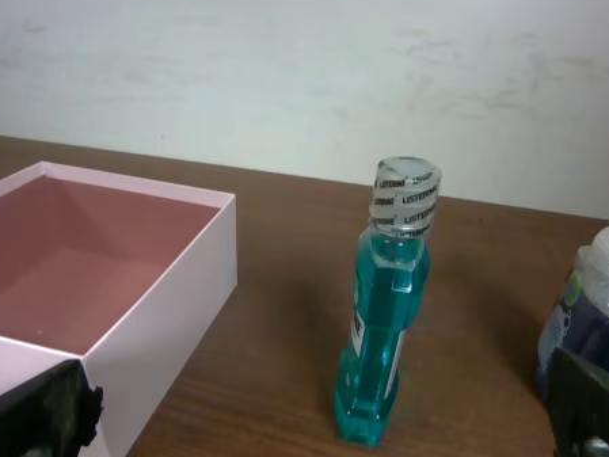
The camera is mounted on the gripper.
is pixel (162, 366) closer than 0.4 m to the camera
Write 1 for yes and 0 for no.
1
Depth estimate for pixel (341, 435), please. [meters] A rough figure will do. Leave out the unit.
0.28
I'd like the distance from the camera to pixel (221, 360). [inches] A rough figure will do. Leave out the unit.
13
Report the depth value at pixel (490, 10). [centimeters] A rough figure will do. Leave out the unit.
50
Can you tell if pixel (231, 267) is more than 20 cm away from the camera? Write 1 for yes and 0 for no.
1
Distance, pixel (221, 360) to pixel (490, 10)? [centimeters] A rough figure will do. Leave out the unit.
47
